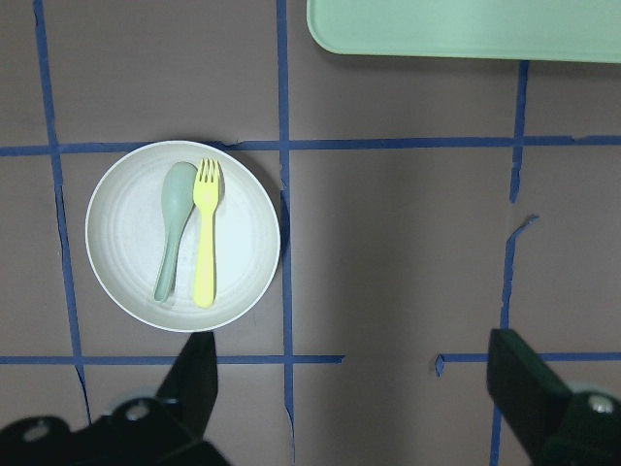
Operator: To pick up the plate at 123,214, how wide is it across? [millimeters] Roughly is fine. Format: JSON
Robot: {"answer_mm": 200}
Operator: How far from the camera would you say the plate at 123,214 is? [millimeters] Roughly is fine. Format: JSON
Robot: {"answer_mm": 484}
